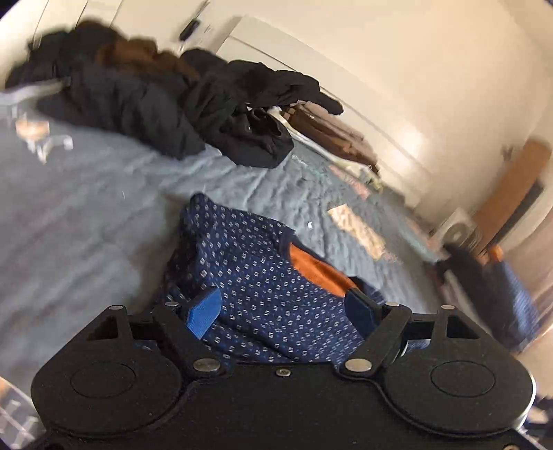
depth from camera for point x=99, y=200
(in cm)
Looks like 24.4cm.

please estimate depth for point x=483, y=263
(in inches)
It's 26.1in away.

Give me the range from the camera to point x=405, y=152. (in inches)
Approximately 61.8in.

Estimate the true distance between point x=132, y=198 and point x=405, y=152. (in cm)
It comes to 171.5cm.

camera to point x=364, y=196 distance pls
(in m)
Looks like 1.094m.

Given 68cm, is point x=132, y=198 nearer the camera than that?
yep

